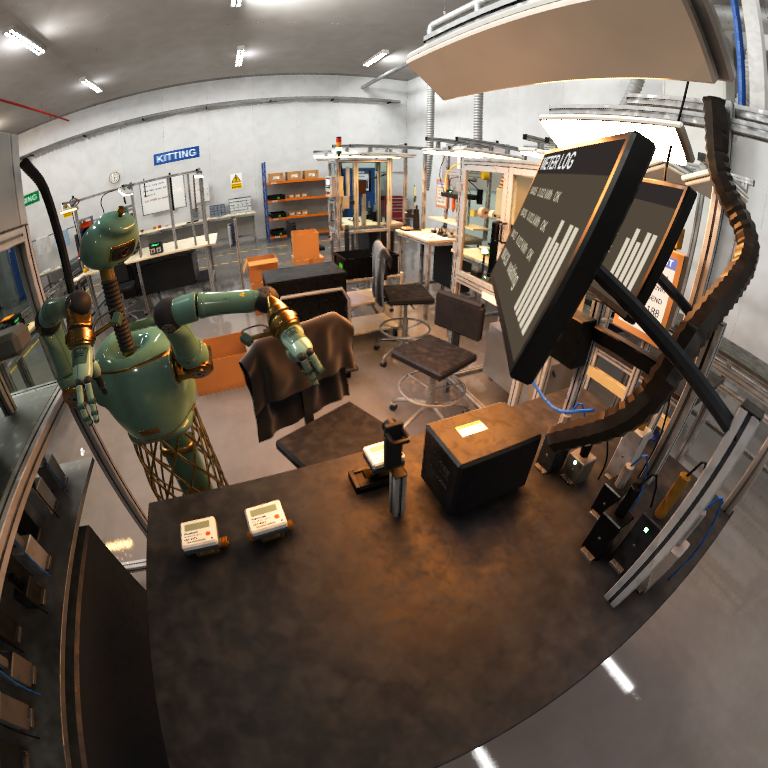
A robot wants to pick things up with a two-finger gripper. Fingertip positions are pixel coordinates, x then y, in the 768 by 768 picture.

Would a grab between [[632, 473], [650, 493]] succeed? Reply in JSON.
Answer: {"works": true}

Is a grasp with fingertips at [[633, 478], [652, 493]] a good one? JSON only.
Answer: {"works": true}

